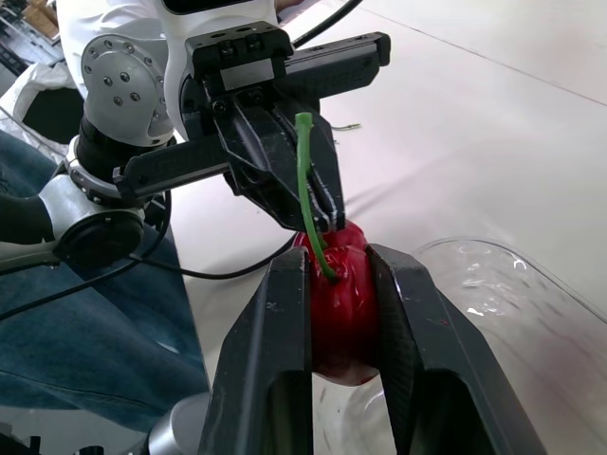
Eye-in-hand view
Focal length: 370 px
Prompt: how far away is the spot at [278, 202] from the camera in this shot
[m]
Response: roughly 0.100 meters

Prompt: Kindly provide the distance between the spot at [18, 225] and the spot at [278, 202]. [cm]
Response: roughly 25.1 centimeters

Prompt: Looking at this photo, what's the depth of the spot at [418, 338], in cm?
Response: roughly 6.1 centimeters

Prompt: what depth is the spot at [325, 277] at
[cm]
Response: roughly 8.1 centimeters

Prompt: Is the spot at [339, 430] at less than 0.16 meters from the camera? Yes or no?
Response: no

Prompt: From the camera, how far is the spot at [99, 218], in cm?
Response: roughly 27.6 centimeters

